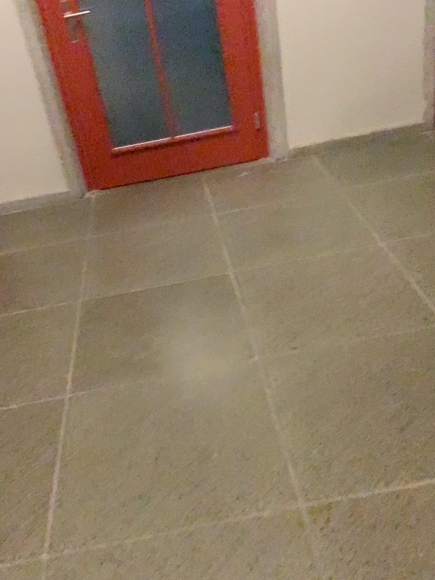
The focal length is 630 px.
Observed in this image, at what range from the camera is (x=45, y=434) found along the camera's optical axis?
2060mm

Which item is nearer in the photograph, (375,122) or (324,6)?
(324,6)

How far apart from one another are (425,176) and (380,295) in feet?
4.00

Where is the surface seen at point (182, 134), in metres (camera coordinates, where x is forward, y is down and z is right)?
(3.90, -0.95, -0.22)

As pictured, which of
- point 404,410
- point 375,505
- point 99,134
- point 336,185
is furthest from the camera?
point 99,134

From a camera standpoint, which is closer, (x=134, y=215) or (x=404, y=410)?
(x=404, y=410)

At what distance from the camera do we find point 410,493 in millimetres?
1646

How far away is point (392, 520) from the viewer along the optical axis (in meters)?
1.59

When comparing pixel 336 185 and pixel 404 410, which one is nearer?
pixel 404 410

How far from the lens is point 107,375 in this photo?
229 cm

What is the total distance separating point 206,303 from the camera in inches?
103

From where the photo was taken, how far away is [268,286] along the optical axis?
2.67 metres

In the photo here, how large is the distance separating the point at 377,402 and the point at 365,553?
0.56 meters

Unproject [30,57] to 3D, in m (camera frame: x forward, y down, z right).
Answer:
(3.52, -1.28, -1.03)

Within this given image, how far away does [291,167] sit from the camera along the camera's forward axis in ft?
12.6

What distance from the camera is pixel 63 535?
1.69 meters

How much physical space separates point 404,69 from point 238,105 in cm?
101

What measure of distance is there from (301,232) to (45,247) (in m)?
1.36

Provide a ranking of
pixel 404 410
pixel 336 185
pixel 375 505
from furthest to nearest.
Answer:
pixel 336 185 > pixel 404 410 > pixel 375 505

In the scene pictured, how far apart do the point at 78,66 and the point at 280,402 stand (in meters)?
2.49

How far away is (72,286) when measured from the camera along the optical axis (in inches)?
116

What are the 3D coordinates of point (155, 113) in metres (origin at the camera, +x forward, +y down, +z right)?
(3.82, -1.05, -0.37)

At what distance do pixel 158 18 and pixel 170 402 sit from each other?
7.99 ft
